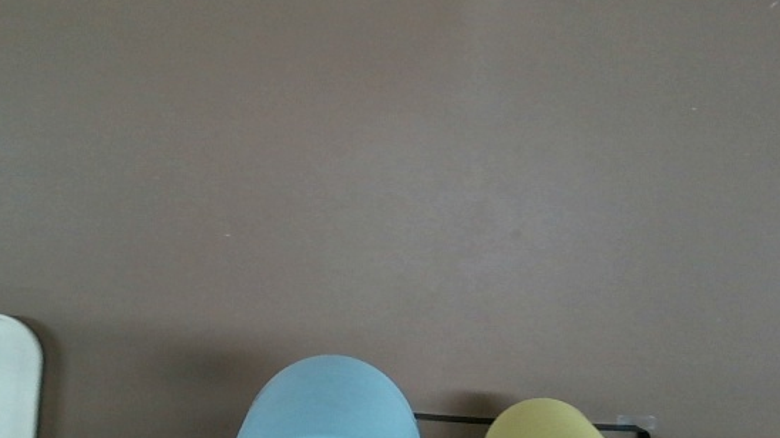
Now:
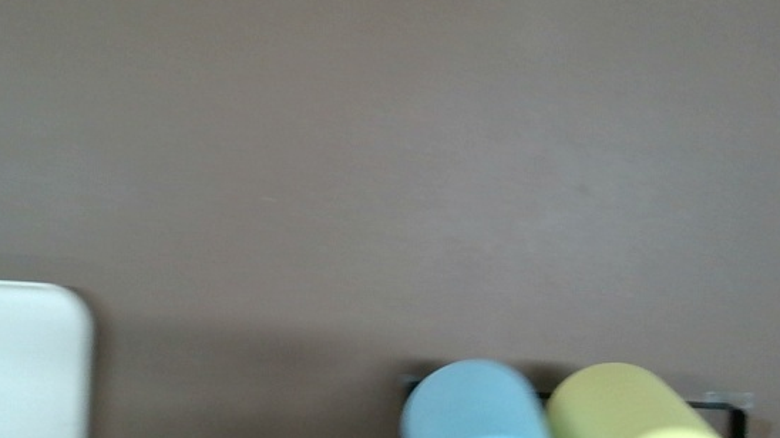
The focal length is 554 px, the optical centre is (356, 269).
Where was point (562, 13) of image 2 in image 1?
[501, 74]
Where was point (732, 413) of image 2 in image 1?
[638, 434]
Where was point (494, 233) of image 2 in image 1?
[437, 272]
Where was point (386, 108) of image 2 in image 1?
[340, 153]
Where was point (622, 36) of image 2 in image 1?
[552, 98]
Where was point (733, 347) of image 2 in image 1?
[641, 377]
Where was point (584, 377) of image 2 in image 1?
[516, 409]
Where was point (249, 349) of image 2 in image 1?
[203, 378]
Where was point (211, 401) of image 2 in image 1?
[163, 430]
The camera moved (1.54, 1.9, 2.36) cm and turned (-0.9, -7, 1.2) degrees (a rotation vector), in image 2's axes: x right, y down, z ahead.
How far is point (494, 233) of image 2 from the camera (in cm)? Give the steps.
In image 1: (437, 272)
Lens distortion: small
Corrected for the turn = (437, 272) rotated by (0.9, 7, -1.2) degrees = (508, 261)
Shift in y = 261 − 233 = 28 px
Pixels from centre = 261 − 269 = -8 px
Depth = (focal length × move down − pixels from centre × move ahead) ÷ shift = (554 × 1.9 − (-8) × 2.36) ÷ 28 = (1052.6 − (-18.88)) ÷ 28 = 1071.48 ÷ 28 = 38.3 cm
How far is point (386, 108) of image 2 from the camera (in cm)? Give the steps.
In image 1: (340, 153)
Lens distortion: small
Corrected for the turn = (340, 153) rotated by (0.9, 7, -1.2) degrees = (405, 143)
Shift in y = 143 − 108 = 35 px
Pixels from centre = 143 − 269 = -126 px
Depth = (focal length × move down − pixels from centre × move ahead) ÷ shift = (554 × 1.9 − (-126) × 2.36) ÷ 35 = (1052.6 − (-297.36)) ÷ 35 = 1349.96 ÷ 35 = 38.6 cm
